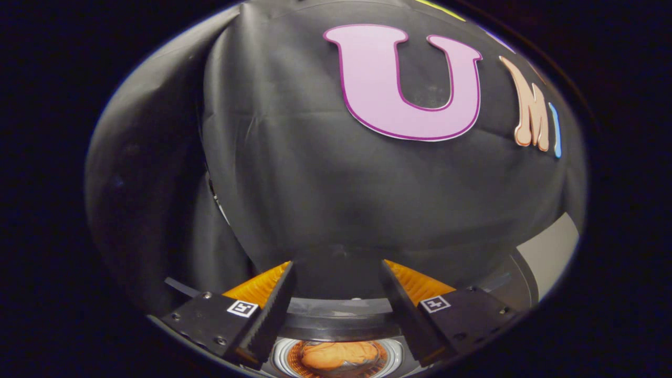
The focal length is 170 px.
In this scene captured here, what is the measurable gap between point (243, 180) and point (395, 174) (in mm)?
277

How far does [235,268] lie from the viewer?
0.279 meters

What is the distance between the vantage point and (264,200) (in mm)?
303

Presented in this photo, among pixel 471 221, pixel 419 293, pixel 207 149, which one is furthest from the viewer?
pixel 471 221

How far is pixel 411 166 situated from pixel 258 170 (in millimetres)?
286

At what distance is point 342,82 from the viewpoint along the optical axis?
0.238m

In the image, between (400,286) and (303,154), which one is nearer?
(400,286)

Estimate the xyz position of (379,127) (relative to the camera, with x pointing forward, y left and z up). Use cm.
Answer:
(28.0, -7.0, 13.9)

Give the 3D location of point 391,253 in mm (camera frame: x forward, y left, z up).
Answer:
(383, -126, -160)

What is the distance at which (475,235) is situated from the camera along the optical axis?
36.0 centimetres

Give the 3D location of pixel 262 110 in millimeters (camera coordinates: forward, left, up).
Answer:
(244, 136, 171)

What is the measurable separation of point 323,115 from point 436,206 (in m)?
0.317

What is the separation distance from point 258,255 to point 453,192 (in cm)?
44.5

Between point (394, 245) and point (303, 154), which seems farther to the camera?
point (394, 245)

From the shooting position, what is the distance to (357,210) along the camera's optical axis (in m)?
0.353

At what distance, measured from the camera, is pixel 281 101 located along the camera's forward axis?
248 millimetres

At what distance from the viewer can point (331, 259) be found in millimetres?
390

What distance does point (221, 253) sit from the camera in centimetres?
26.7

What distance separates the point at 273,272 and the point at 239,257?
245 mm

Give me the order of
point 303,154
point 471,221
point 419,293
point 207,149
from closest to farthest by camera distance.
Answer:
point 419,293 < point 207,149 < point 303,154 < point 471,221

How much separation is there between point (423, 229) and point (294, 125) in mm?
374

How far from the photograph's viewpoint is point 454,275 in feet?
1.272

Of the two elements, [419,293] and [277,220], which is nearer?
[419,293]
